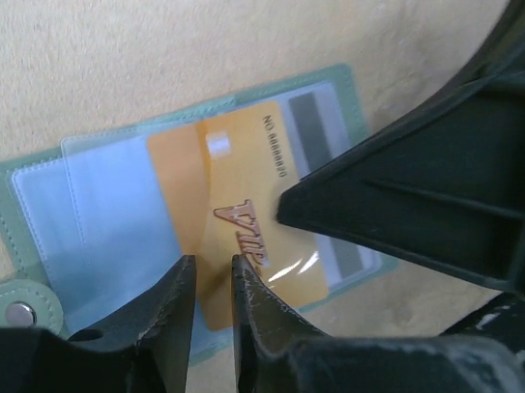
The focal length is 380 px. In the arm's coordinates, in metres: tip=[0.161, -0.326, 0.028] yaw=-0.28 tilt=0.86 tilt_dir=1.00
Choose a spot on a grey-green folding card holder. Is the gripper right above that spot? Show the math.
Grey-green folding card holder: at (26, 288)
Spot straight below the gripper: (209, 260)
Offset right in the picture ≈ -0.064 m
Offset up in the picture ≈ -0.002 m
Picture right, in the arm's axes = (cos(yaw), sin(yaw)) = (cos(-0.28), sin(-0.28)) = (0.961, -0.276)
Picture up, in the arm's axes = (-sin(yaw), cos(yaw)) = (0.276, 0.961)
Move = offset right · picture right + offset up · picture up = -0.064 · (0.961, -0.276) + (-0.002) · (0.276, 0.961) = (-0.062, 0.016) m
Goal = tip + move = (0.161, -0.326) + (-0.062, 0.016) = (0.099, -0.310) m
Distance to move = √((-0.062)² + 0.016²) = 0.064 m
Lined up (within 0.02 m)? 0.064 ≥ 0.02, so no
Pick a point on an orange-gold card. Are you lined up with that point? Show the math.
Orange-gold card: at (225, 167)
Spot straight below the gripper: (209, 260)
Offset right in the picture ≈ 0.007 m
Offset up in the picture ≈ 0.038 m
Picture right, in the arm's axes = (cos(yaw), sin(yaw)) = (cos(-0.28), sin(-0.28)) = (0.961, -0.276)
Picture up, in the arm's axes = (-sin(yaw), cos(yaw)) = (0.276, 0.961)
Move = offset right · picture right + offset up · picture up = 0.007 · (0.961, -0.276) + 0.038 · (0.276, 0.961) = (0.017, 0.035) m
Goal = tip + move = (0.161, -0.326) + (0.017, 0.035) = (0.178, -0.291) m
Distance to move = √(0.017² + 0.035²) = 0.039 m
Lined up (within 0.02 m)? 0.039 ≥ 0.02, so no
